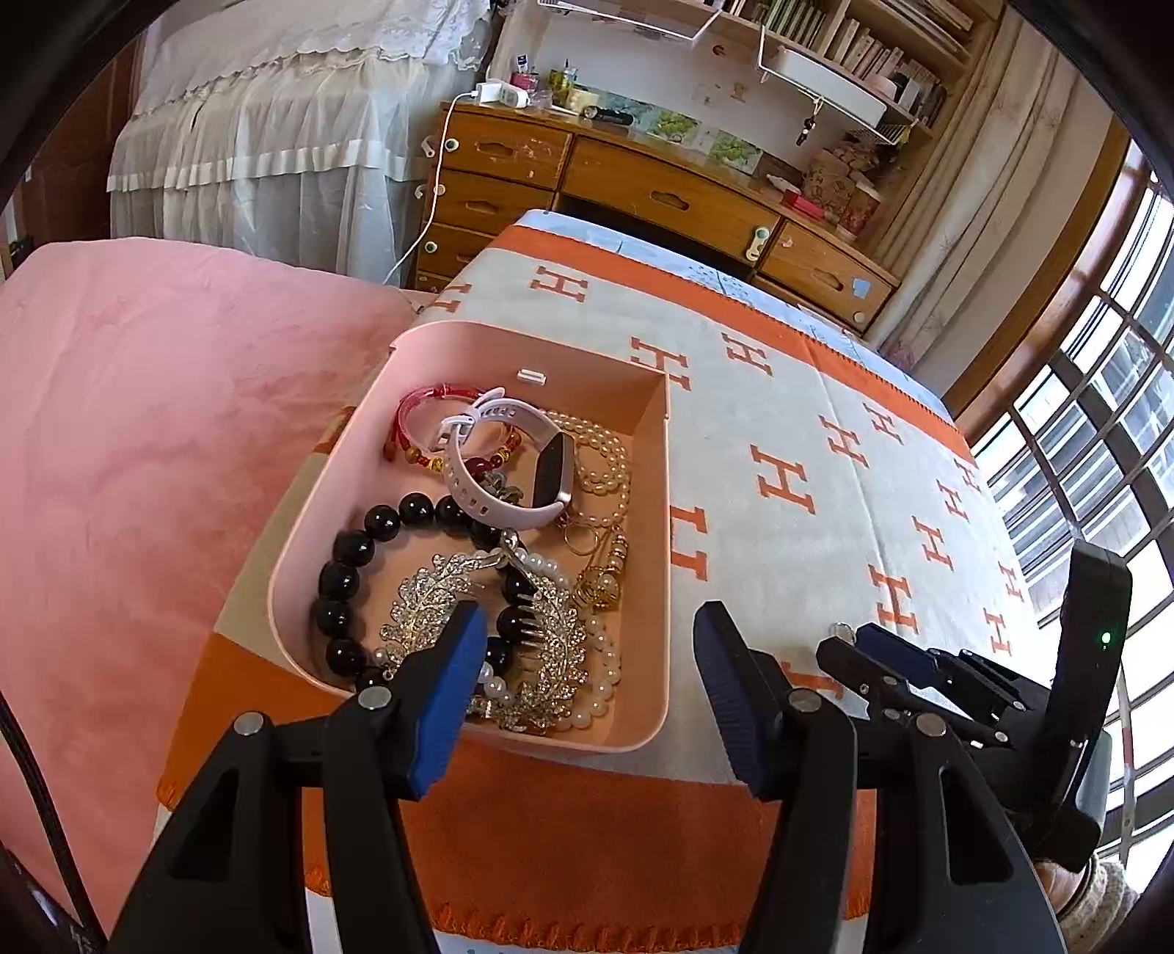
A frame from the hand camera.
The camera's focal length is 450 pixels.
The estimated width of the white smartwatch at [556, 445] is 6.1 centimeters.
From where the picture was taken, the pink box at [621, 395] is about 23.4 centimeters away.
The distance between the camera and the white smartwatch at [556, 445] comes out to 20.7 centimeters.
